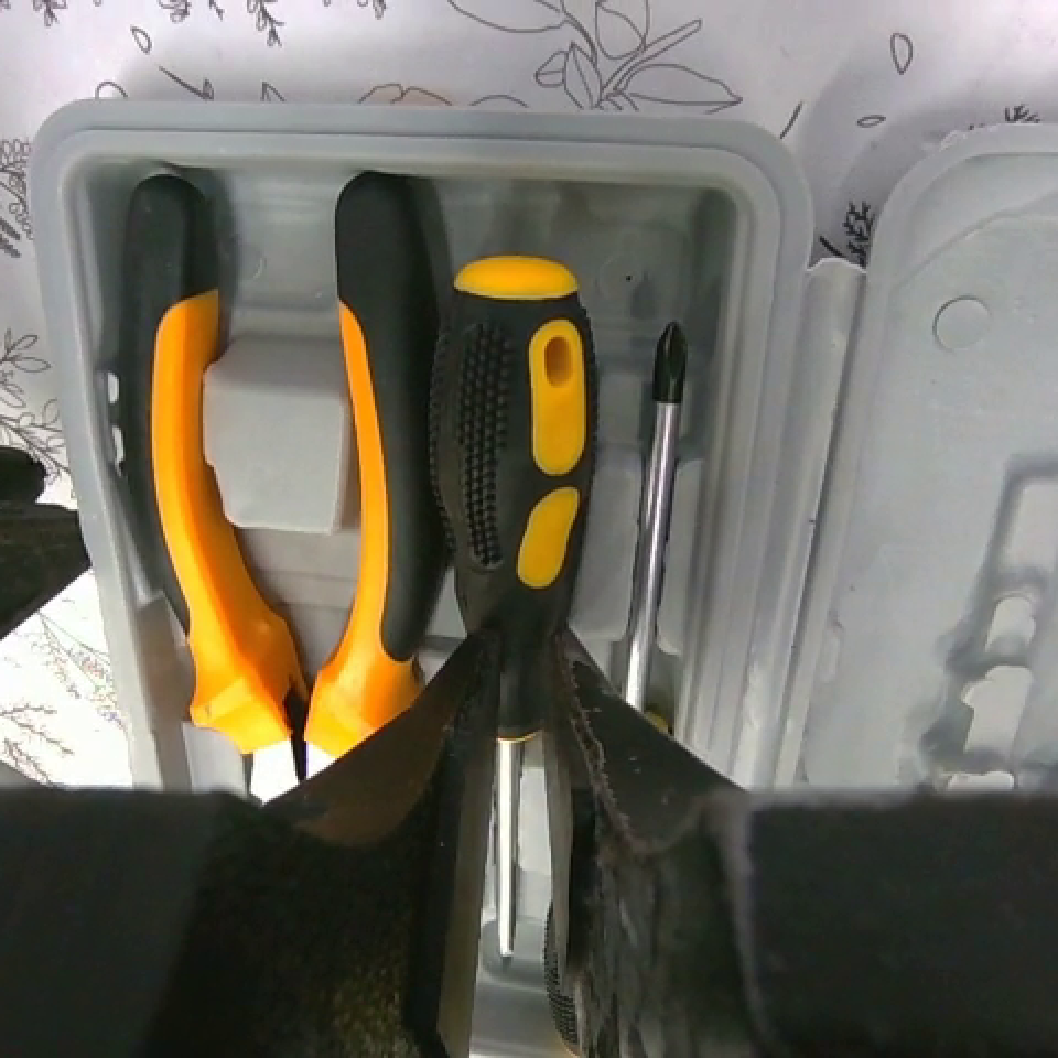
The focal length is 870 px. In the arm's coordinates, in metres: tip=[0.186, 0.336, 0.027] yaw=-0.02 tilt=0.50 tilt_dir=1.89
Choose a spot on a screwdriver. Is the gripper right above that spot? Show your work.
Screwdriver: at (512, 373)
Spot straight below the gripper: (539, 595)
Offset right in the image ≈ 0.001 m
Offset up in the image ≈ 0.049 m
Image right, in the arm's axes = (cos(yaw), sin(yaw)) = (cos(-0.02), sin(-0.02)) = (1.000, -0.020)
Image up, in the arm's axes = (-sin(yaw), cos(yaw)) = (0.020, 1.000)
Move = offset right * image right + offset up * image up = 0.001 * (1.000, -0.020) + 0.049 * (0.020, 1.000) = (0.002, 0.049) m
New position = tip + move = (0.186, 0.336) + (0.002, 0.049) = (0.188, 0.385) m
Length of the move = sqrt(0.002^2 + 0.049^2) = 0.049 m
Lined up (within 0.02 m)? 0.049 >= 0.02, so no
